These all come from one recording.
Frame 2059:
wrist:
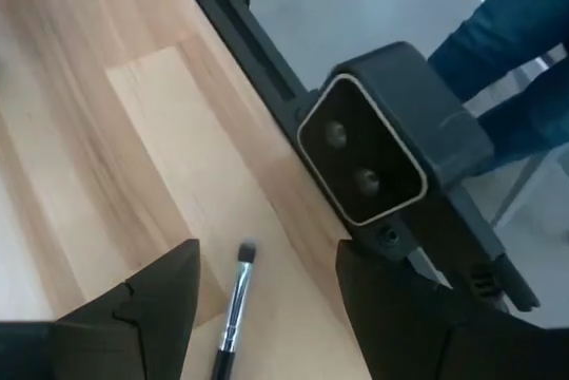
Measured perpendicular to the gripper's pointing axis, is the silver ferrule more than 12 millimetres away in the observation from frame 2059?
yes
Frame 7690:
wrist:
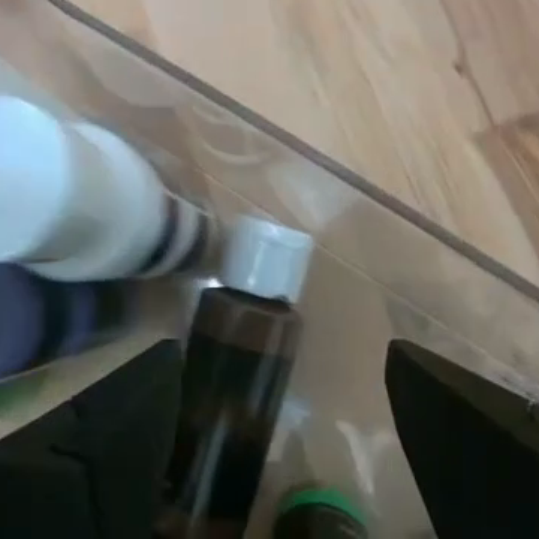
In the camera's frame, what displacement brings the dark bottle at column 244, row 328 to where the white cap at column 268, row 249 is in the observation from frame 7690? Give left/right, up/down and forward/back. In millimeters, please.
right 7 millimetres, up 23 millimetres, forward 11 millimetres
